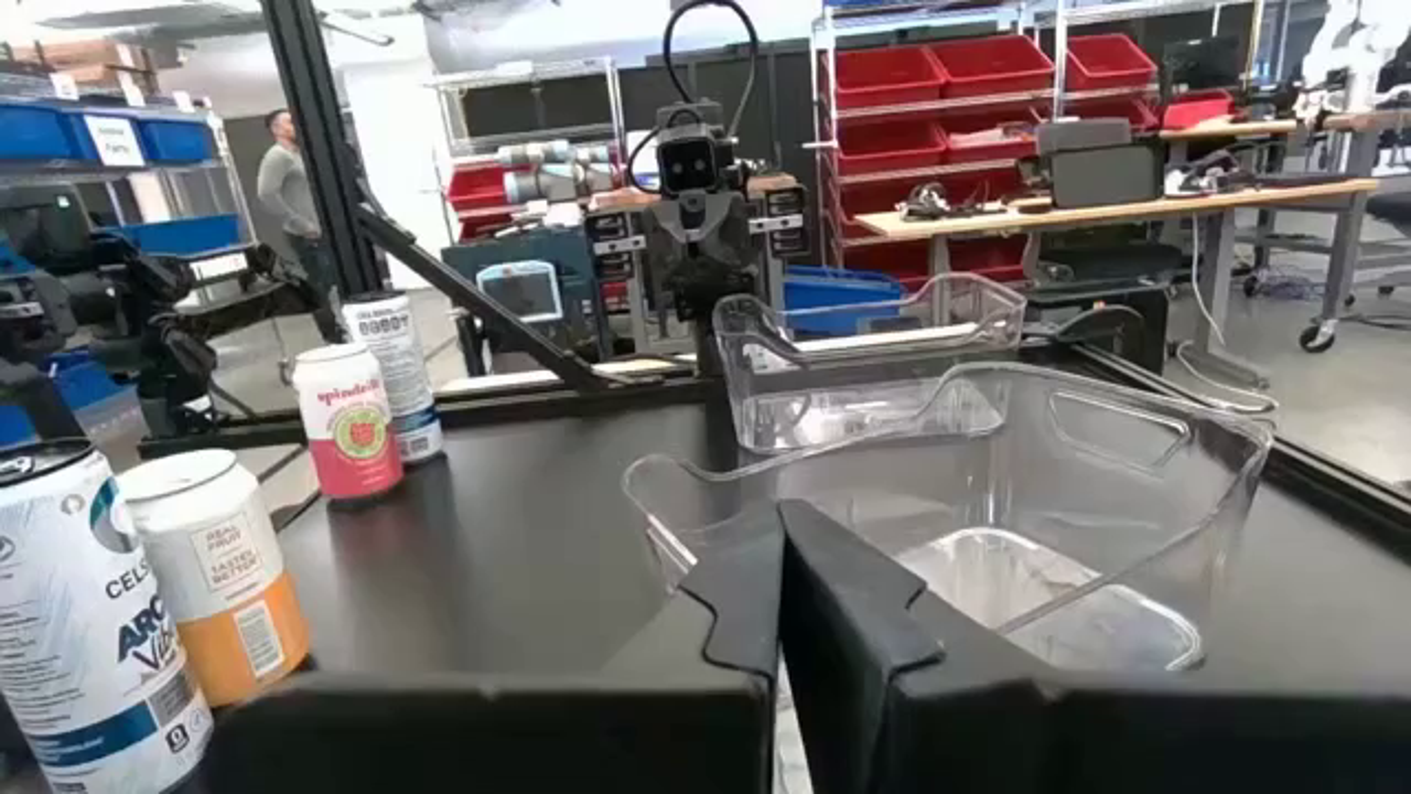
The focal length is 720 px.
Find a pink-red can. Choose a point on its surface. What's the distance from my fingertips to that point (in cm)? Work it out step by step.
Where the fingertips would meet: pixel (777, 521), depth ≈ 10.9 cm
Pink-red can: pixel (345, 409), depth ≈ 58.1 cm
Ahead = object depth - fingertip depth = 58.1 - 10.9 = 47.2 cm
Right of the fingertips ≈ -30.7 cm
Down from the fingertips ≈ -1.1 cm
Distance = sqrt(ahead^2 + right^2 + down^2) = sqrt(47.2^2 + (-30.7)^2 + (-1.1)^2) = 56.3 cm
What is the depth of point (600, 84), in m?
3.49
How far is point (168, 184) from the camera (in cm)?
332.7
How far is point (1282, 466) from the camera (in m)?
0.47
